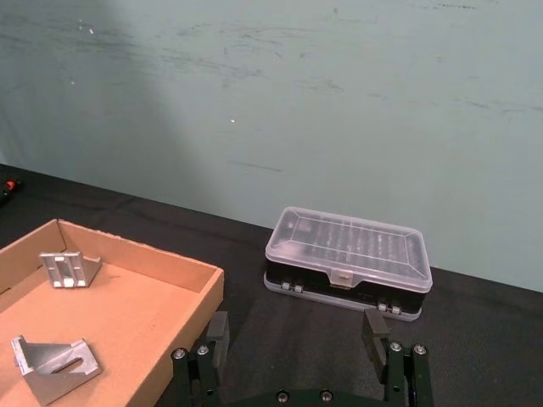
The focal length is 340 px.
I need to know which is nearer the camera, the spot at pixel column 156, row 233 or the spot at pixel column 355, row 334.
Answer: The spot at pixel column 355, row 334
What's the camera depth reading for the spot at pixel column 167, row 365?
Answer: Around 9.7 in
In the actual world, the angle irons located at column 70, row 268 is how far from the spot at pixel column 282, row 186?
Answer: Around 18.5 in
